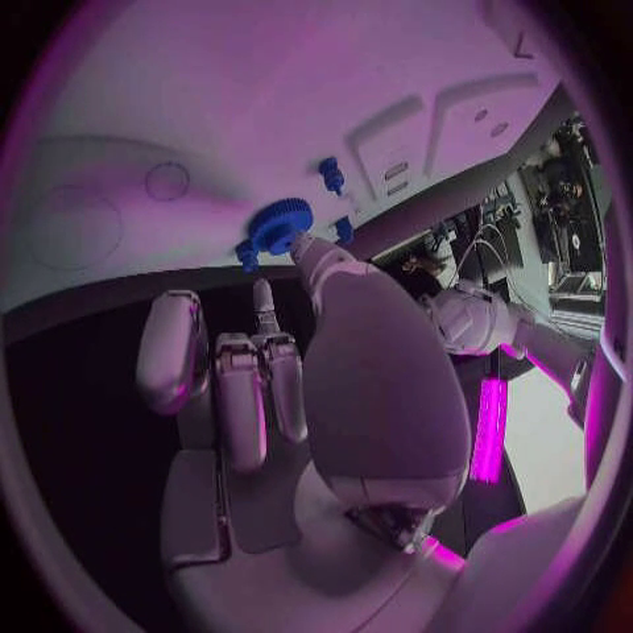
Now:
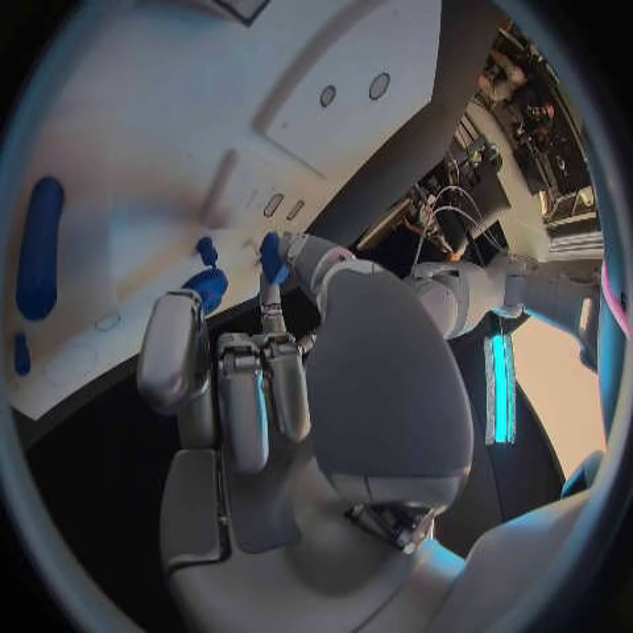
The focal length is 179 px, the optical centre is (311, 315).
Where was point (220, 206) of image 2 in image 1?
[379, 136]
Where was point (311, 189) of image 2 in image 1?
[414, 177]
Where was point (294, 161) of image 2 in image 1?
[428, 145]
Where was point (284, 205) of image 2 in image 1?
[396, 176]
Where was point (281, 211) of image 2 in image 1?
[390, 181]
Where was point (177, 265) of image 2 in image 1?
[297, 167]
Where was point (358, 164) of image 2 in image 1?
[444, 176]
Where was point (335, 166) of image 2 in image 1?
[437, 168]
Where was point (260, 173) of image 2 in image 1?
[413, 135]
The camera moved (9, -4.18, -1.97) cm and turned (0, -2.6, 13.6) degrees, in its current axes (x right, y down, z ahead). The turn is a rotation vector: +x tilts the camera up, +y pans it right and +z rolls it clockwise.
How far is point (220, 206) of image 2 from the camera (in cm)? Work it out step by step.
Match in image 1: (379, 136)
Lens distortion: too large to triangulate
Depth ≈ 10.8 cm
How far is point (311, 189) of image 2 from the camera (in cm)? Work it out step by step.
Match in image 1: (414, 177)
Lens distortion: too large to triangulate
Depth ≈ 17.3 cm
